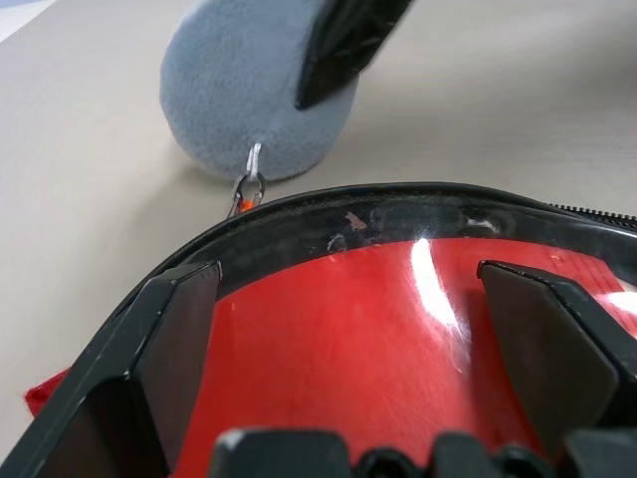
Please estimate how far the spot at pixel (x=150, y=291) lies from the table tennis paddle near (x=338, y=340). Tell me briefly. Roughly 2.1 in.
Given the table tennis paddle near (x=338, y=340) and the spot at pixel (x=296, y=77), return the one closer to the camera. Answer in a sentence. The table tennis paddle near (x=338, y=340) is closer to the camera.
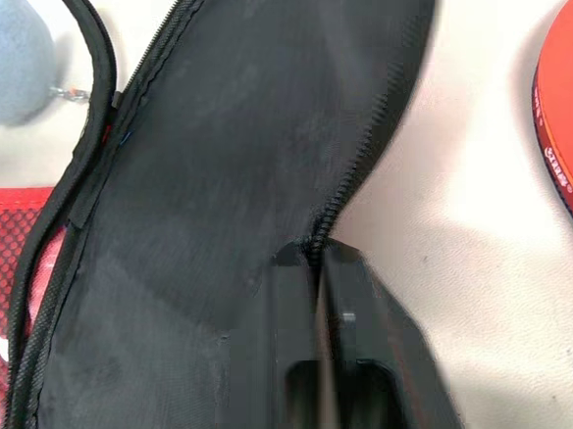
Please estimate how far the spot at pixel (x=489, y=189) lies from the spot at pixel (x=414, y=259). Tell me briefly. Roughly 1.3 in.
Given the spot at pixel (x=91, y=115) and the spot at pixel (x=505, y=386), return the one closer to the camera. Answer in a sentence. The spot at pixel (x=505, y=386) is closer to the camera.
